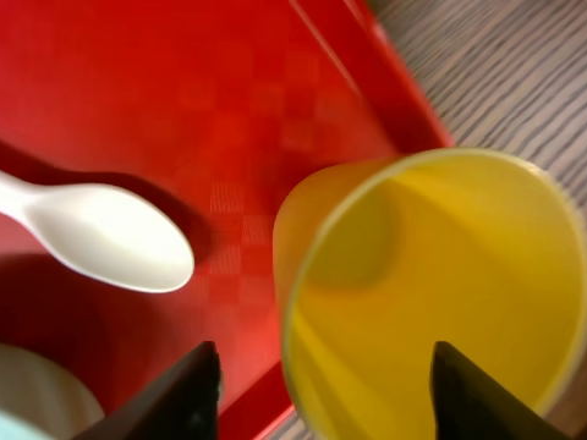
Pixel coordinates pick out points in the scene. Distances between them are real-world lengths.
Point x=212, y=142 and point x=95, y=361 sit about 9.5 centimeters from each other.
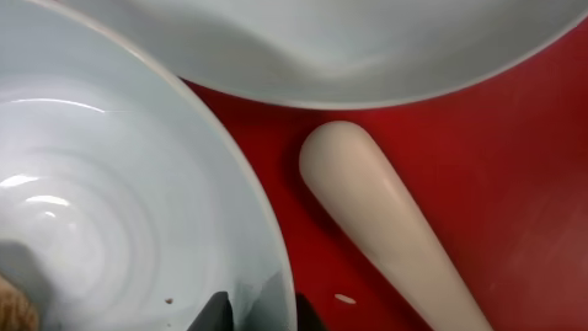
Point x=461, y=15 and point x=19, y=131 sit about 12.5 centimeters from each other.
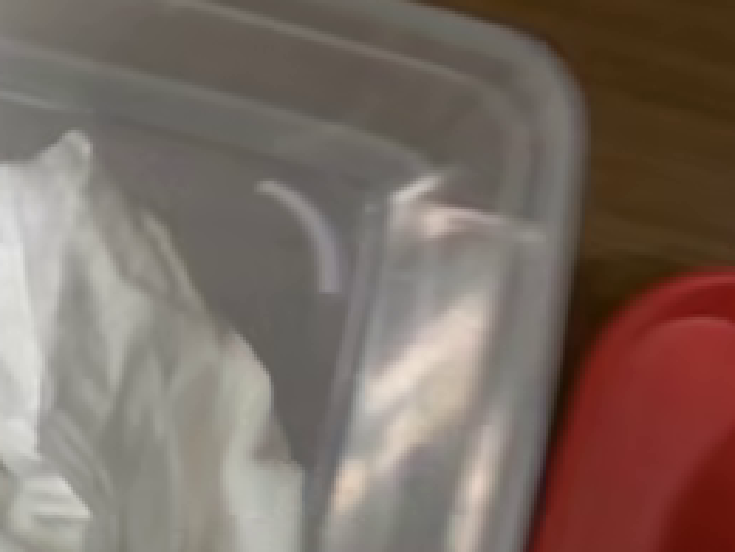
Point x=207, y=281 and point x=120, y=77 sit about 6.7 centimeters from each other.
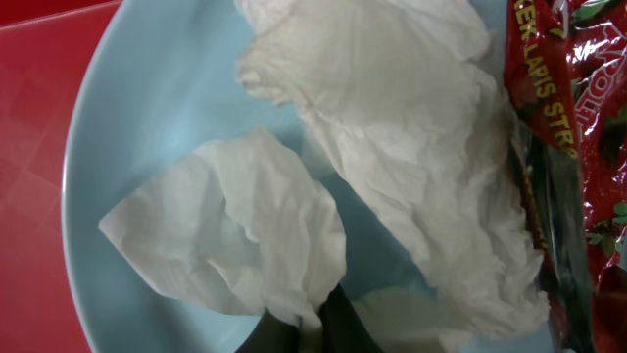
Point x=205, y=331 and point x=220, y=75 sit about 7.9 centimeters from each other.
